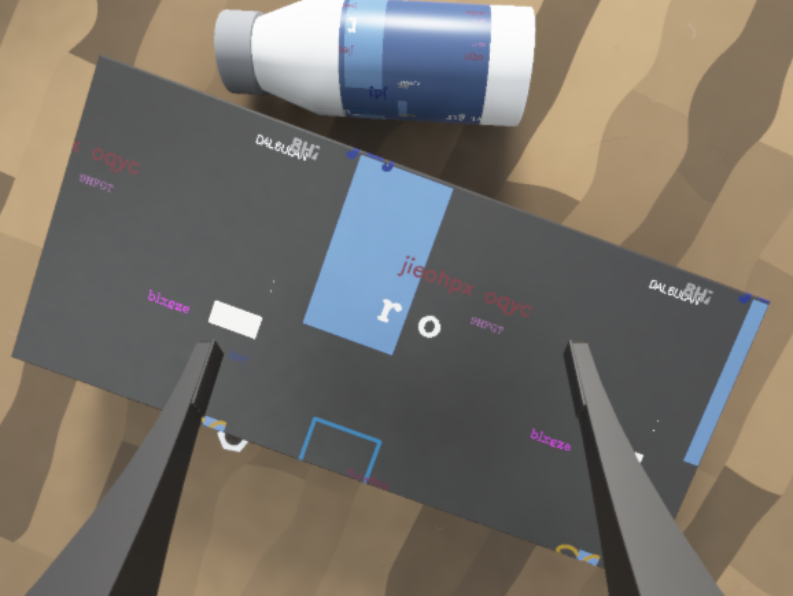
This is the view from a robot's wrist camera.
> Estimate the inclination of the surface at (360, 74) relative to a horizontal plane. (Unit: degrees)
31
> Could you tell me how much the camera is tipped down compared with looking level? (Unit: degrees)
80
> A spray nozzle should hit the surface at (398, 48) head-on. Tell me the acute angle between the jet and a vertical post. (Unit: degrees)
6
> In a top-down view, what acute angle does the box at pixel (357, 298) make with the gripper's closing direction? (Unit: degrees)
20
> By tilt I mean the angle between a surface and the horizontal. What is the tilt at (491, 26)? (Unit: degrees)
21
